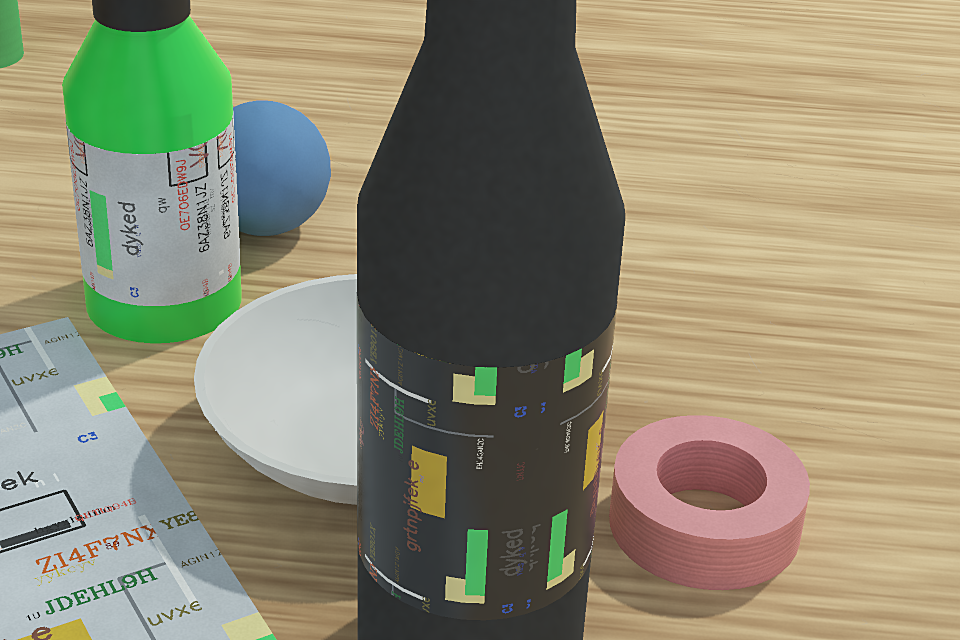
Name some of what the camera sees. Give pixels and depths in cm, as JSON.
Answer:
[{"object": "ball", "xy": [277, 167], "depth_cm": 59.9}]

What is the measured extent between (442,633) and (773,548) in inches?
4.42

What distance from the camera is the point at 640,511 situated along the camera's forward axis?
1.575 feet

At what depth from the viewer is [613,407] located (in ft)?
1.810

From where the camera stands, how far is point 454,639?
1.365 ft

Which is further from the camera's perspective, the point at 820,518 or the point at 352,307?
the point at 352,307

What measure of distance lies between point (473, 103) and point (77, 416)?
23.7 cm

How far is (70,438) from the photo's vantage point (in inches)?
20.75

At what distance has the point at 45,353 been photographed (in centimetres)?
56.4

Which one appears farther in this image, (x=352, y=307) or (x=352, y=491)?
(x=352, y=307)

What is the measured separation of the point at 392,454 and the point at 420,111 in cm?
8.4

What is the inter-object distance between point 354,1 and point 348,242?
0.715ft

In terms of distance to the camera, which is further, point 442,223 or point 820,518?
point 820,518

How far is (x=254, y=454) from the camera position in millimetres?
480

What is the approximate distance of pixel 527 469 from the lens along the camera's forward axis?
1.273 feet

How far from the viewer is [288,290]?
55.0cm

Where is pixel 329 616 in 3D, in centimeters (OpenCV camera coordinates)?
(-4.1, 8.1, 46.8)

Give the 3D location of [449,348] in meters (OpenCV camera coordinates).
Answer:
(-0.007, 0.006, 0.369)
